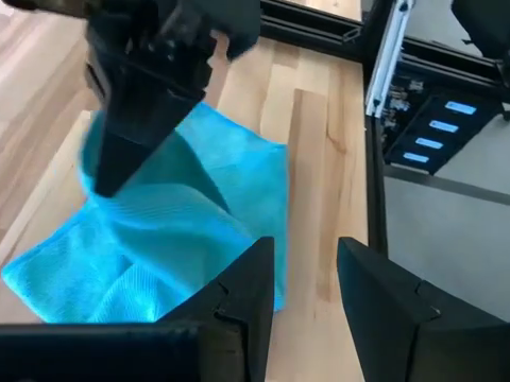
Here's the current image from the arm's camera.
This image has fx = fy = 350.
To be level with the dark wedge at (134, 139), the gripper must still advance 10.9 centimetres.
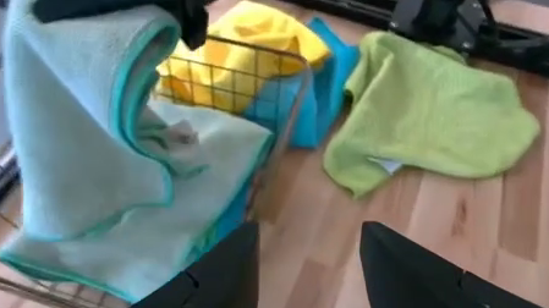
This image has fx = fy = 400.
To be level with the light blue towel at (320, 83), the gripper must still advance 43.2 centimetres.
